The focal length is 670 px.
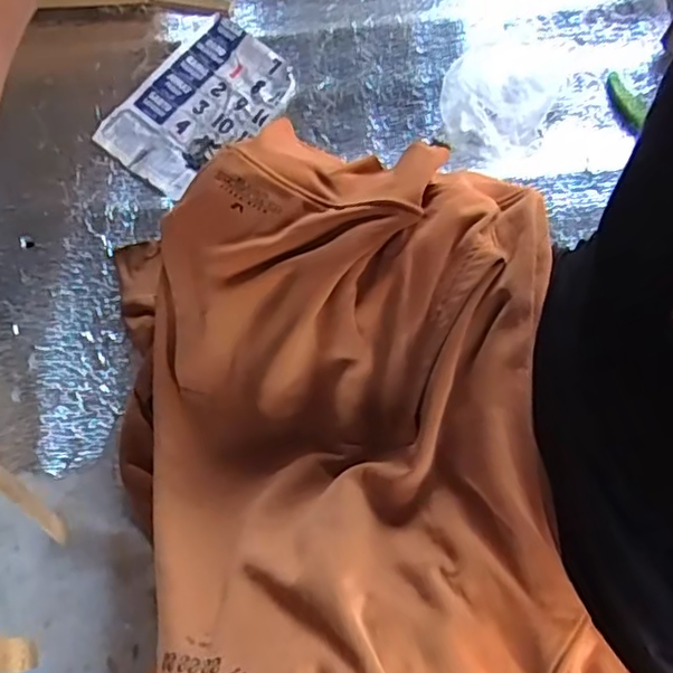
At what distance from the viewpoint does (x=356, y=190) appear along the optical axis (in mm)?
583

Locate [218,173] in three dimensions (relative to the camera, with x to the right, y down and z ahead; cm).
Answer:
(-10.8, -14.8, 60.9)

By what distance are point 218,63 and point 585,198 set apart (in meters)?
0.492

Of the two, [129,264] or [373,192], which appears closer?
[373,192]

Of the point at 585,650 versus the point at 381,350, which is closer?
the point at 585,650

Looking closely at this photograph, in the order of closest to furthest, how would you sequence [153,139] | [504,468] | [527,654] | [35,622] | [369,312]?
[527,654] → [504,468] → [369,312] → [35,622] → [153,139]

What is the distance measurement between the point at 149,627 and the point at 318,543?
0.257 m

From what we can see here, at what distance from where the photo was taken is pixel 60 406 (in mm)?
706

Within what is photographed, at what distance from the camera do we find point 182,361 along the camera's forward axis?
2.048 ft

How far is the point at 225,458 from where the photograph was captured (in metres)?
0.600

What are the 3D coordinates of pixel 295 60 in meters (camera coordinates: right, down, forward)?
(-0.053, -0.355, 0.861)

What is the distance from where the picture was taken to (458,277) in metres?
0.544

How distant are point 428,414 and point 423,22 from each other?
57.6 cm

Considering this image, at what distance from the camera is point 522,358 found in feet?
1.727

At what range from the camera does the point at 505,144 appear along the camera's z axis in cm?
78.9

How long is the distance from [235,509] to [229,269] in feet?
0.677

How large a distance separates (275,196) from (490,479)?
298 mm

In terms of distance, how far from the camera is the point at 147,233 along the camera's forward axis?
31.05 inches

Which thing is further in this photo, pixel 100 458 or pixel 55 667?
pixel 100 458

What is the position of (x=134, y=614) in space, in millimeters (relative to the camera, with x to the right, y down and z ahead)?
(-194, 267, 641)

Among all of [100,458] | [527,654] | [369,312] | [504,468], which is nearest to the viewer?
[527,654]

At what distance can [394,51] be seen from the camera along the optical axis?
2.801ft

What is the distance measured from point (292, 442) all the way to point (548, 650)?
256 millimetres
